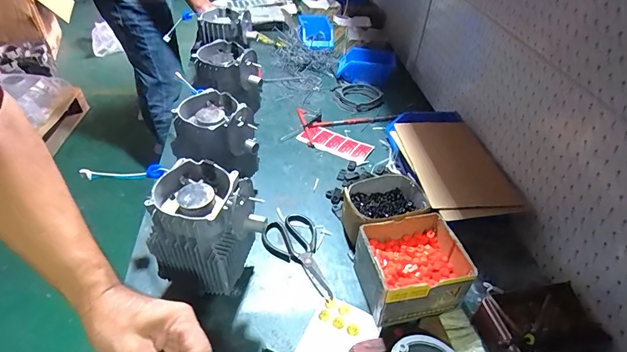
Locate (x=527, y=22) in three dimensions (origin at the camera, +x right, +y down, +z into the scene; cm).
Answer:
(39.8, -28.5, 70.7)

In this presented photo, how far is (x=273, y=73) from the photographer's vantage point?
4.186 feet

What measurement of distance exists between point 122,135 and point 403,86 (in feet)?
6.304

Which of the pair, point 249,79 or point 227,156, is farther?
point 249,79

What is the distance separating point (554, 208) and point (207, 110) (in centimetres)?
65.4

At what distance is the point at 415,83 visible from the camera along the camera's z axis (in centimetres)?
120.9

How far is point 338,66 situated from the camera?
1.263 m

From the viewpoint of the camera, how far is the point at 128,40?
139.9 centimetres

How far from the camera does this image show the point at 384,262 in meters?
0.633

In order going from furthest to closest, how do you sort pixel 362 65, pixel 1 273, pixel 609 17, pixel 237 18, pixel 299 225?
pixel 1 273
pixel 362 65
pixel 237 18
pixel 299 225
pixel 609 17

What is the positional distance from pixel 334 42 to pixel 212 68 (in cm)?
59.9

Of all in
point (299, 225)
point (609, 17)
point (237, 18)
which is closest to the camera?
point (609, 17)

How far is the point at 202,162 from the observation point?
0.575 metres

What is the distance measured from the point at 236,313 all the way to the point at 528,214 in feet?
1.830

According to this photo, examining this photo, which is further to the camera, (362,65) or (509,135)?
(362,65)

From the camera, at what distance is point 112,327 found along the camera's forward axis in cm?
35.5

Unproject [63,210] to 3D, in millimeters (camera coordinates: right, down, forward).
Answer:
(-255, 35, 389)

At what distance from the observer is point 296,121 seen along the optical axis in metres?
1.047

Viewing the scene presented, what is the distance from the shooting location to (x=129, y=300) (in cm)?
37.7

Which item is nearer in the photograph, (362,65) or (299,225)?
(299,225)

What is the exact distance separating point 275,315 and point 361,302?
0.146 meters

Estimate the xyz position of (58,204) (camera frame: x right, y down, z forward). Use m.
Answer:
(-0.260, 0.029, 0.388)

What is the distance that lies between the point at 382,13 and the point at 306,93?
0.559 m
